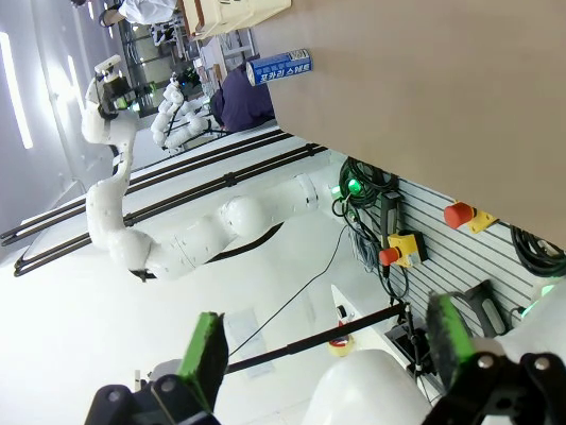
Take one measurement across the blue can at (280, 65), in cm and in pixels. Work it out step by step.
True size ≈ 13.8 cm
Endpoints: (248, 74), (311, 58)
Apparent size = √((311 - 248)² + (74 - 58)²) = 65 px
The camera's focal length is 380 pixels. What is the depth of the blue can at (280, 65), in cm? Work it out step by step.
Depth = focal length · true size / apparent size = 380 · 13.8 / 65 = 80.7 cm
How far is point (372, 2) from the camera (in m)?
0.50
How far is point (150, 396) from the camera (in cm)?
9.3
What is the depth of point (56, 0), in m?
3.54
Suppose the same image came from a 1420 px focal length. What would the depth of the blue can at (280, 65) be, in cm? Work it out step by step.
Depth = focal length · true size / apparent size = 1420 · 13.8 / 65 = 301.5 cm
